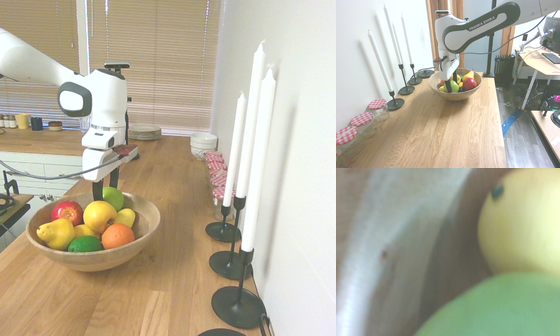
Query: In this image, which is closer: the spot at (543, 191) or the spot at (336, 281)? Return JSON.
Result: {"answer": "spot at (543, 191)"}
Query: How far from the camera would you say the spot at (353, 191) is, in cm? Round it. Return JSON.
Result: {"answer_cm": 24}
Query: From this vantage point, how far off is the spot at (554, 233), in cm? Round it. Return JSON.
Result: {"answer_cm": 16}
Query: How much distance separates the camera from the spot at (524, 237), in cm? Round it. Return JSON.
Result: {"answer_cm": 16}
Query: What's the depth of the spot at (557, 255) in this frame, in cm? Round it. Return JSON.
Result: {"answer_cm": 16}
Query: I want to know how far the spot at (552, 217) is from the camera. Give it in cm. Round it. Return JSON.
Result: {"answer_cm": 16}
